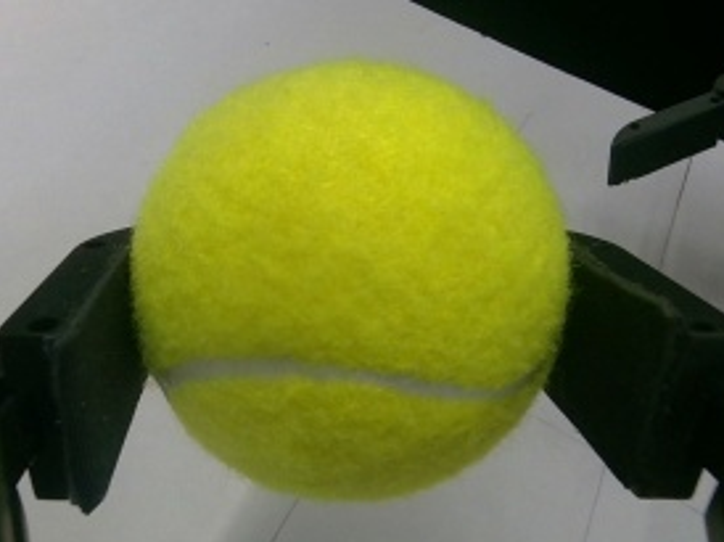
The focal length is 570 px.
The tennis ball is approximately 6.6 centimetres in width.
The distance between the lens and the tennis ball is 7.3 centimetres.
